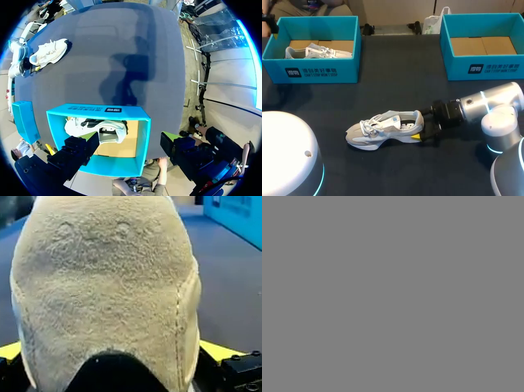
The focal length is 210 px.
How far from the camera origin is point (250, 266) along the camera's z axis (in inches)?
11.25

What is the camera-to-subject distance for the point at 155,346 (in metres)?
0.057

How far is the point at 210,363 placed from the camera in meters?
0.088

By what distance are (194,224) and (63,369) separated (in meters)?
0.525

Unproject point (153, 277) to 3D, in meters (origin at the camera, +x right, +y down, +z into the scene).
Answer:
(0.006, -0.004, 0.056)

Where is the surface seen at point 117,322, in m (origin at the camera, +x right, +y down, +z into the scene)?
(-0.003, 0.007, 0.054)

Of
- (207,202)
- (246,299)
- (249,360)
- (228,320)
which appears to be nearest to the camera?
(249,360)

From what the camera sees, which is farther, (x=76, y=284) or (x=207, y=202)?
(x=207, y=202)

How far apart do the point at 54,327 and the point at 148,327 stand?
2.5cm

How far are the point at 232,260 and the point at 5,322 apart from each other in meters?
0.319

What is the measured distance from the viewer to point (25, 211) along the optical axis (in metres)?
2.006

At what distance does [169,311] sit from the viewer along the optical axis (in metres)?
0.058

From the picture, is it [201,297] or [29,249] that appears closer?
[29,249]

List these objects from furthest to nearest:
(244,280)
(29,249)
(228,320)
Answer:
(244,280)
(228,320)
(29,249)

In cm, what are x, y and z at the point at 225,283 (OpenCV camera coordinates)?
(11.8, -1.0, 24.6)

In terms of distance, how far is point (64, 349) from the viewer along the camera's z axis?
0.054 meters

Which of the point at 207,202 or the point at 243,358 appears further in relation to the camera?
the point at 207,202

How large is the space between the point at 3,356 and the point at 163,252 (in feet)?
0.279

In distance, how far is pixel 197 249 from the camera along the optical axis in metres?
0.348

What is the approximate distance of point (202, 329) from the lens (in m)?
0.178

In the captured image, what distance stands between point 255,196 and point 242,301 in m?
0.251

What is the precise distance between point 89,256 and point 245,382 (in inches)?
2.89

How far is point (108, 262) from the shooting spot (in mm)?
53
